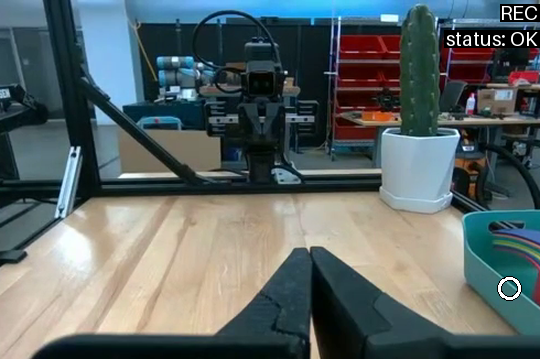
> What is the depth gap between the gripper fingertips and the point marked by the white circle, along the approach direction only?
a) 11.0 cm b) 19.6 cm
b
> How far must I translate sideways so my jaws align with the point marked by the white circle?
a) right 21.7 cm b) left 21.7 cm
a
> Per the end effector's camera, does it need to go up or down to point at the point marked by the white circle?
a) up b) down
b
